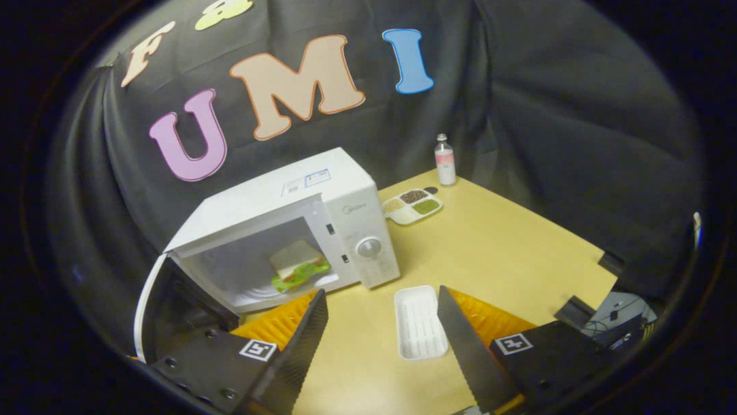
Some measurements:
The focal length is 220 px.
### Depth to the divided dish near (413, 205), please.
Around 638mm.

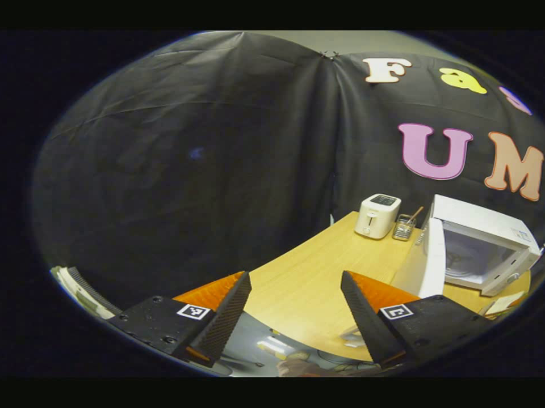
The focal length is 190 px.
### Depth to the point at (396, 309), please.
Around 59mm.

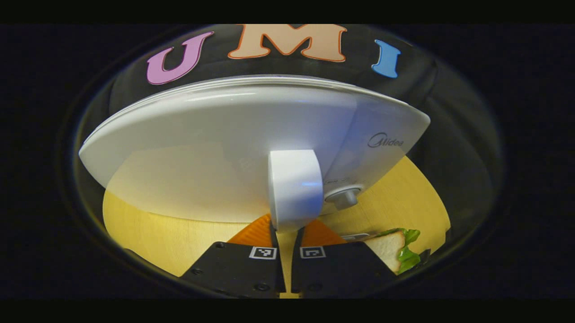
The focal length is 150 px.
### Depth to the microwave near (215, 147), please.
Around 67mm.

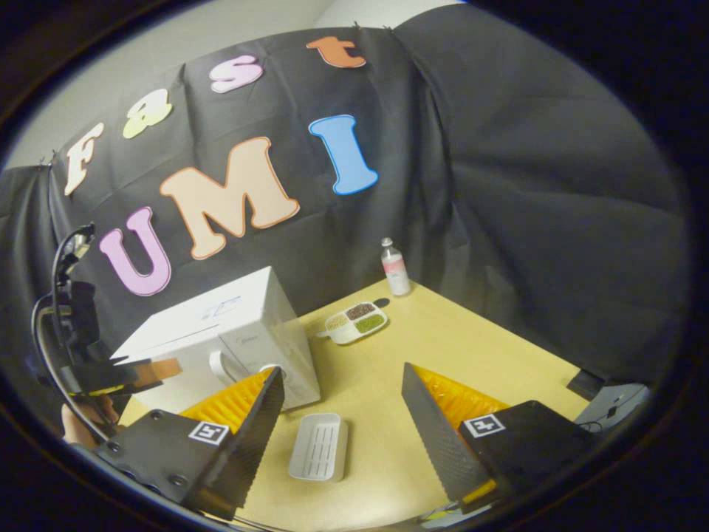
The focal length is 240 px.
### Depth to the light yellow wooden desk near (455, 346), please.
Around 427mm.

